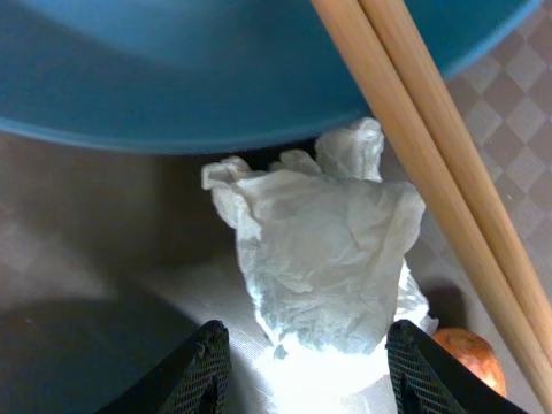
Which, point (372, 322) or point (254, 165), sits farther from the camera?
point (254, 165)

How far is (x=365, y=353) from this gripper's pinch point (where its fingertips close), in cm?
1.6

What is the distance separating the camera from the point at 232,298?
0.404 ft

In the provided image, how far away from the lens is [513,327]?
68 mm

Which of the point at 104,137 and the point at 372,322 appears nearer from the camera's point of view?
the point at 104,137

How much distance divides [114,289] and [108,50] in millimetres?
70

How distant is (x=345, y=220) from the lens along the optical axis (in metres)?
0.091

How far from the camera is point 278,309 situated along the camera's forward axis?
94 mm

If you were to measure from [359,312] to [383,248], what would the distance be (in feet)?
0.054

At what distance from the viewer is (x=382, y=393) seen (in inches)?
5.17

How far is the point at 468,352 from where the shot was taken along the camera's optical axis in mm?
111

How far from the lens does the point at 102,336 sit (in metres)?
0.121

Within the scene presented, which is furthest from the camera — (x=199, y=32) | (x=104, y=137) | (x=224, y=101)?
(x=199, y=32)

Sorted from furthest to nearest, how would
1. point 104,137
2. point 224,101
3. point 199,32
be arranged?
point 199,32 > point 224,101 > point 104,137

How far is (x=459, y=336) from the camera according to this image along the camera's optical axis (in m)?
0.116

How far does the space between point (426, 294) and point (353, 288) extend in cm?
5.4

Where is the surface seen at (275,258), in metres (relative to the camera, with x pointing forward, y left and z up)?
(0.095, 0.000, -0.013)

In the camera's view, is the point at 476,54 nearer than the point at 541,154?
Yes

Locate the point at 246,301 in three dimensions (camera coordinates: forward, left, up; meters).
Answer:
(0.124, 0.009, -0.031)

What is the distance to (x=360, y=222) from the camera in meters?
0.090

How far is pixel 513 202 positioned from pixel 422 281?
44mm

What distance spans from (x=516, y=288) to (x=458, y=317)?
71 mm

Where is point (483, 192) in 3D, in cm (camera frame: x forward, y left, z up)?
(6.3, -3.7, 0.3)

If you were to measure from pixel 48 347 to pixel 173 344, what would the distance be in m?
0.037

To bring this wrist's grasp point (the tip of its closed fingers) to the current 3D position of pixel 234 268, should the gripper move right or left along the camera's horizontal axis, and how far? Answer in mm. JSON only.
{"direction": "left", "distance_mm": 20}

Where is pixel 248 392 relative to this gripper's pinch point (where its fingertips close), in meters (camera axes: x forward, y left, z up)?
(0.032, 0.016, -0.029)

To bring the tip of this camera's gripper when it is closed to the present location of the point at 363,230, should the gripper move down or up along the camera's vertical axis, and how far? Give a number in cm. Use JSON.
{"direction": "up", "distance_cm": 2.8}
